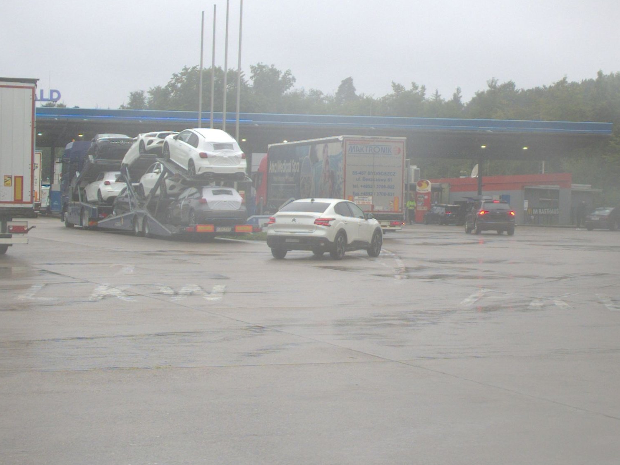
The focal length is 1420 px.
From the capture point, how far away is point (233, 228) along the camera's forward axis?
4534 cm

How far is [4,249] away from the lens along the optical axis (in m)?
31.7

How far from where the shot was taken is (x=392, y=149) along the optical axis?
55.2 metres

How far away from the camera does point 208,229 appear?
45.2 meters

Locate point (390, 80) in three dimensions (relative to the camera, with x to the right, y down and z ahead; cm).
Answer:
(311, -581, 5463)

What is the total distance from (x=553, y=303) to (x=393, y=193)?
34.5m

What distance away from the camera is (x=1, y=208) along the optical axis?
31.6 m

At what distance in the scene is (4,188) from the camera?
1247 inches

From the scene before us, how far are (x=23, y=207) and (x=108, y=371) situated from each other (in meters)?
20.7

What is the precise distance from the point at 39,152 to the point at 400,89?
25.4 meters

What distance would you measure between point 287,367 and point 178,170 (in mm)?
35957

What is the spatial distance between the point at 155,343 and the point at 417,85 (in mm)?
42100

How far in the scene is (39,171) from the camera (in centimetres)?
3186

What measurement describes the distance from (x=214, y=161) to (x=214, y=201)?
1294mm

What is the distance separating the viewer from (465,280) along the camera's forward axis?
2574 cm

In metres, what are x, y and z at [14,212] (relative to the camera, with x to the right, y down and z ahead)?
(-6.59, -0.45, 31.74)

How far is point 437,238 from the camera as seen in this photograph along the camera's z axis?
5508 cm

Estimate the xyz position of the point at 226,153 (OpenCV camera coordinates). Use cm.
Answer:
(-267, -251, 4538)
